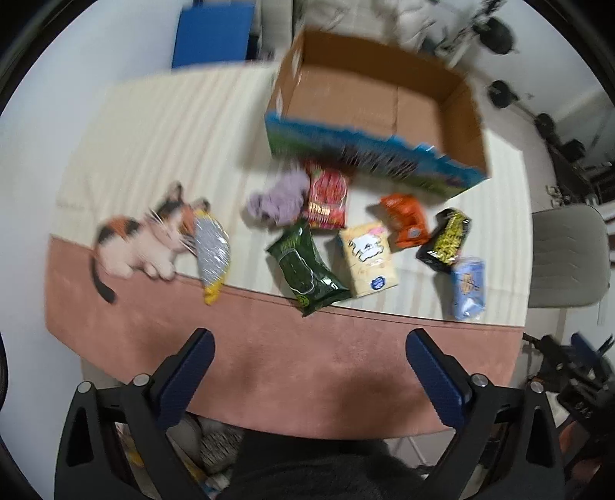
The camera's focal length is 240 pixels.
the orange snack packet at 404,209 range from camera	32.8 centimetres
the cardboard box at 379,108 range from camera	37.3 centimetres
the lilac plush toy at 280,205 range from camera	32.5 centimetres
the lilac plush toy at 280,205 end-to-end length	9.4 centimetres
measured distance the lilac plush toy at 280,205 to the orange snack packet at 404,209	18.3 centimetres
